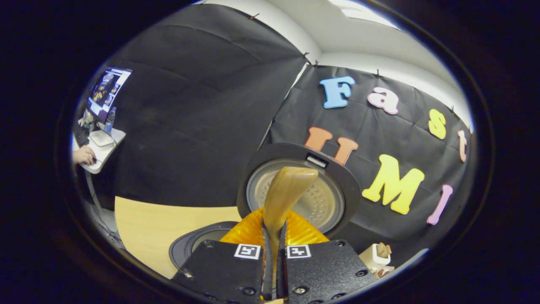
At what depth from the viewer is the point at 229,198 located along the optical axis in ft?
2.670

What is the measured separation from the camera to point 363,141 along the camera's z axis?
641 millimetres

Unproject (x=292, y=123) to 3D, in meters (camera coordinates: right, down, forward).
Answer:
(0.138, -0.245, 0.903)

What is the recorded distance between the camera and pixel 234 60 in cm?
76.8

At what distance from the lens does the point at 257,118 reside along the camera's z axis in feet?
2.804

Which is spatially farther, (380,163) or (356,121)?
(356,121)

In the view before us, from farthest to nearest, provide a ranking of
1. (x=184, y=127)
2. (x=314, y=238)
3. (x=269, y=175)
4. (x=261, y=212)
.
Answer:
(x=184, y=127)
(x=269, y=175)
(x=261, y=212)
(x=314, y=238)

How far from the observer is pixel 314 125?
826 mm

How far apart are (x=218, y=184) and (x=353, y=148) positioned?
33.46 inches

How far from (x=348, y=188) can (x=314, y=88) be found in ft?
3.293

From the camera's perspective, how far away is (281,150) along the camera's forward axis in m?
0.191

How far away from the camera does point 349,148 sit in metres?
0.660

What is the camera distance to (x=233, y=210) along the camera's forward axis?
1.915 feet

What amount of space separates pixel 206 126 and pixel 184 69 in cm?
51.6

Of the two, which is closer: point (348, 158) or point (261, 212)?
point (261, 212)

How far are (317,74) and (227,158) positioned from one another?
106.6cm

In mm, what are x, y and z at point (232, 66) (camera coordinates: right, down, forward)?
(-301, -755, 780)

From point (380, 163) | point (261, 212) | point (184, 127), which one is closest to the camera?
point (261, 212)

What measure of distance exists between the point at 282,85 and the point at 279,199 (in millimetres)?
1044

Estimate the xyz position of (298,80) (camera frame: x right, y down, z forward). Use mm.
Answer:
(214, -694, 950)

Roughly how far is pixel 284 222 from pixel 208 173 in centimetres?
81.4

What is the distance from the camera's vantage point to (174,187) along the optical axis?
838 millimetres
